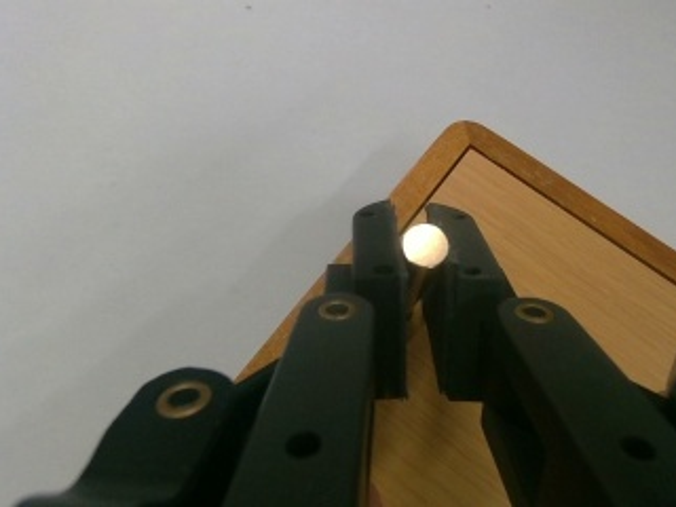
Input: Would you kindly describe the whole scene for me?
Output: A dark gripper reaches in from the bottom of the photo, with a small item that has a bright, round end held between its fingertips. Below it is a wooden board or tray with a raised brown rim and a rounded corner. The surface around it is plain and pale grey.
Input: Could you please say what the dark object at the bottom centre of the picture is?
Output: It is a gripper with dark jaws.
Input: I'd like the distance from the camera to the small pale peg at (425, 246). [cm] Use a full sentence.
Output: The depth at the small pale peg at (425, 246) is 10 centimetres.
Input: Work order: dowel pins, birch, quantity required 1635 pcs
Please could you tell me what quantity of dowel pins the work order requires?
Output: 1635 pcs
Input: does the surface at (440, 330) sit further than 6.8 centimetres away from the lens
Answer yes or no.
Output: Yes.
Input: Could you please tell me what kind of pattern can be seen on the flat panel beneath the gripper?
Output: A fine wood grain
